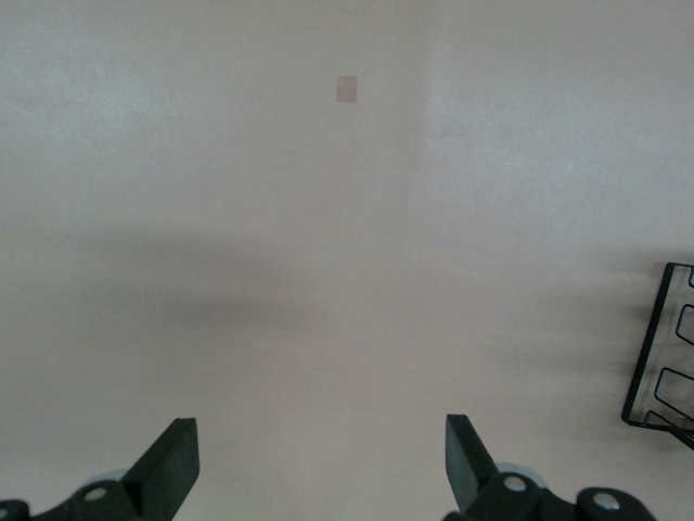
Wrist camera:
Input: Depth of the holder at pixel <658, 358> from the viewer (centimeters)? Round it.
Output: It's about 56 cm away.
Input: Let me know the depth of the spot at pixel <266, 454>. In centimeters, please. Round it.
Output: Close to 59 cm.
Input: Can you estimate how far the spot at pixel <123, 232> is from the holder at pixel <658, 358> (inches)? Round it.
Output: About 29 in, straight-line.
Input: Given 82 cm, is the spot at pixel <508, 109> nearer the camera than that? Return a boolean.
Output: True
